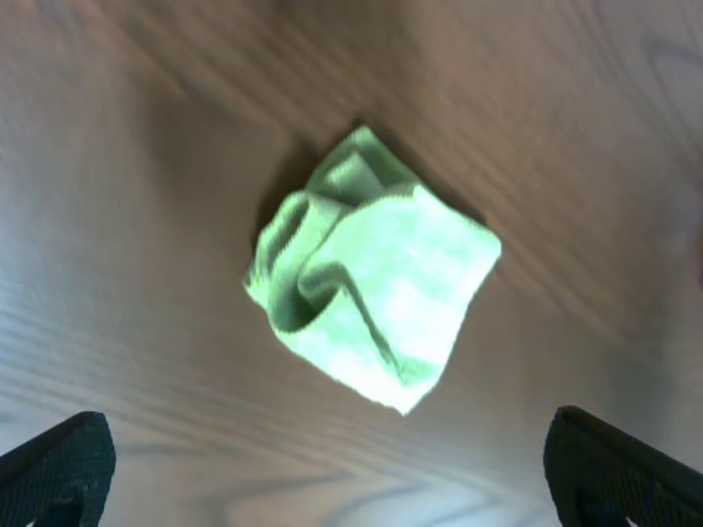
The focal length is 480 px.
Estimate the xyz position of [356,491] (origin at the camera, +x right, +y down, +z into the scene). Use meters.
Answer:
(0.003, 0.172, 0.358)

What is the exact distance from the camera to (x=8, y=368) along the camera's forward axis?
0.719 ft

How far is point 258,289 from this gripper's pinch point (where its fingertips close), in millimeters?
178

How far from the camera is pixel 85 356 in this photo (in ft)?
0.778

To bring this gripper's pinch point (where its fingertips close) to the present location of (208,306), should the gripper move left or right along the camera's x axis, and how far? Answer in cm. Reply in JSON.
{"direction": "left", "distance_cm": 7.4}

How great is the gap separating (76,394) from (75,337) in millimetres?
31

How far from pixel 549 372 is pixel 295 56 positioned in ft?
1.189

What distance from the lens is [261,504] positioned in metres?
0.314

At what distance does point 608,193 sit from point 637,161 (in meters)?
0.049

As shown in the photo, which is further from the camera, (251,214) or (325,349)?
(251,214)

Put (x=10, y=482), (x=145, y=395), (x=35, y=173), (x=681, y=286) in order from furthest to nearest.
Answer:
(x=681, y=286)
(x=145, y=395)
(x=35, y=173)
(x=10, y=482)

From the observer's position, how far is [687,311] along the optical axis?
1.888ft

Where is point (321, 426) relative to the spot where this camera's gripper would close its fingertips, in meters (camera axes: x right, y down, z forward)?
(-0.014, 0.079, 0.232)

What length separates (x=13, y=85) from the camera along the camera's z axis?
19.9cm

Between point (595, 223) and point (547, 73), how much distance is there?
0.149m

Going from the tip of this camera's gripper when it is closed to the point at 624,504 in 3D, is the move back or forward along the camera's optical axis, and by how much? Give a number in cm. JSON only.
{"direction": "back", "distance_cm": 2.6}

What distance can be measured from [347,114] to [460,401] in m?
0.250

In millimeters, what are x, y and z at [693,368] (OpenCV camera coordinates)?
(425, 131, 617)

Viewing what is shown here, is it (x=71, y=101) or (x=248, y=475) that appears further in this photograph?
(x=248, y=475)

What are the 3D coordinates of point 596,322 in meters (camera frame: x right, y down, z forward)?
(0.240, 0.058, 0.481)

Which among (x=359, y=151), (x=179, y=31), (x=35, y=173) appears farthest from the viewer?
(x=359, y=151)

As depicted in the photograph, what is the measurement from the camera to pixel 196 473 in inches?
11.21

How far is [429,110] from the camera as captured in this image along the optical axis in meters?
0.321

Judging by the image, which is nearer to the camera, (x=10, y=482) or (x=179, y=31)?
(x=10, y=482)

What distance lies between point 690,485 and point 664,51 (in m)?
0.504

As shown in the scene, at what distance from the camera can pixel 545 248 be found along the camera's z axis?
0.415 metres

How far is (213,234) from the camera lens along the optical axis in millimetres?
260
